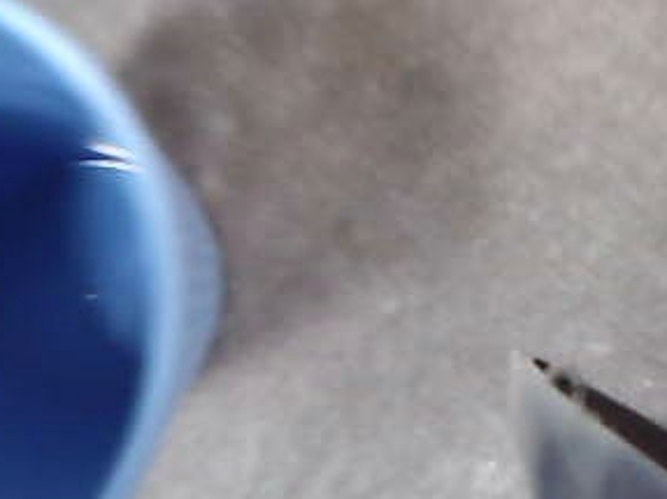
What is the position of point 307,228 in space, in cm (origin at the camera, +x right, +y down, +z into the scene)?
(-0.5, -0.4, 22.1)

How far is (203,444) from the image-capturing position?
22.2cm

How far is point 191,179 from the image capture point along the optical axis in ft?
0.730

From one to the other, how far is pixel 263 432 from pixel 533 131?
0.083 meters

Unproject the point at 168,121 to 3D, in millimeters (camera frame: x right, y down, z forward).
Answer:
(-35, -28, 223)

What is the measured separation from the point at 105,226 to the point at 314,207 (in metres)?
0.045

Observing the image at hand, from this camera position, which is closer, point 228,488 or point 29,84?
point 29,84

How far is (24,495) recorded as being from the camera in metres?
0.168

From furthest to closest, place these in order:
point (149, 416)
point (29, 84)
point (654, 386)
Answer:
point (654, 386), point (29, 84), point (149, 416)

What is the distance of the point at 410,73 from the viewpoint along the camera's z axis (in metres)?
0.220

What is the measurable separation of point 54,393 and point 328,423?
57 millimetres

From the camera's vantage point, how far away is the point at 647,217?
0.710 feet

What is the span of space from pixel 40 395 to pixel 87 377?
0.012m

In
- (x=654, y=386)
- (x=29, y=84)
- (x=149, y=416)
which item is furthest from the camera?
(x=654, y=386)

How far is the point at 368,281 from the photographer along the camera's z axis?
0.220 metres

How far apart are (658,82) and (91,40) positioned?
0.118m

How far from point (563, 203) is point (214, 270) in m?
0.072

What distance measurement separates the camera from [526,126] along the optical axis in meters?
0.218

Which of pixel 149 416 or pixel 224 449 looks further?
pixel 224 449

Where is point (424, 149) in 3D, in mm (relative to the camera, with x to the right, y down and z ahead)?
(19, -21, 219)

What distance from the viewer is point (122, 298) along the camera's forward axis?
223mm

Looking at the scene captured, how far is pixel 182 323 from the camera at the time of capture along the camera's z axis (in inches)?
5.05
